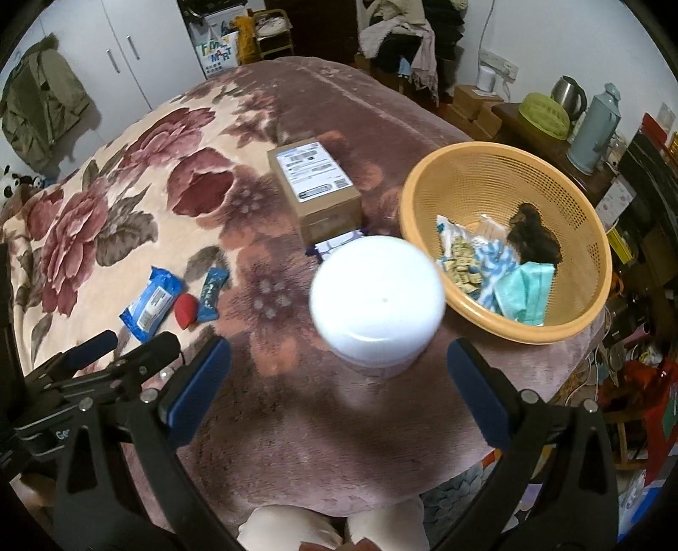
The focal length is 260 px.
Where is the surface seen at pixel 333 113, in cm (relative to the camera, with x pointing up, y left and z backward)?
(35.7, 0.5, -51.8)

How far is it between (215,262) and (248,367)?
0.17 m

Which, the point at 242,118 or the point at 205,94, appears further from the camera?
the point at 205,94

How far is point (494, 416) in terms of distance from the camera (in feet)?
0.21

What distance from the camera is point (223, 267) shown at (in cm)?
36.6

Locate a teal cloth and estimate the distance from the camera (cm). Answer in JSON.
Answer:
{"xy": [526, 288], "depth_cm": 21.4}

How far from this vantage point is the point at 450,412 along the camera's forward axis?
237 millimetres

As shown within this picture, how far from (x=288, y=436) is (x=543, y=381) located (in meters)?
0.32

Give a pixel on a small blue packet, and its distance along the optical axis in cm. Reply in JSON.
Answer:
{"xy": [211, 290], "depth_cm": 33.4}

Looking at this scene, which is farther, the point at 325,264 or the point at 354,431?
the point at 354,431

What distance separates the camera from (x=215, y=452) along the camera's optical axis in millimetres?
237

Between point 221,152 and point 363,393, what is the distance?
0.54 metres

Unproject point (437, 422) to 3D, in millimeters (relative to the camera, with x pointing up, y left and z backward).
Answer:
(-166, -111, -234)

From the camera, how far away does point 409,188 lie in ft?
0.89

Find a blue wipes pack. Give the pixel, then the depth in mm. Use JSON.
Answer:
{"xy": [151, 303], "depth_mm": 314}

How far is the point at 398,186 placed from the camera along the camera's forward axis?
402mm

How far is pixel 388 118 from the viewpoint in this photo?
480 millimetres

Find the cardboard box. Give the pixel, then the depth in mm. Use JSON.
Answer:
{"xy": [316, 191], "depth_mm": 329}

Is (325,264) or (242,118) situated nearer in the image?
(325,264)

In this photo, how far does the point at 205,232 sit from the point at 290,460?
0.37m

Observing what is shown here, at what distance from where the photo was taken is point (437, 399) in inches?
9.75

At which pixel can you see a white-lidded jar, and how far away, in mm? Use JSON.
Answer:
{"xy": [377, 297], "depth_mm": 176}

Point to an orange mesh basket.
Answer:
(462, 170)
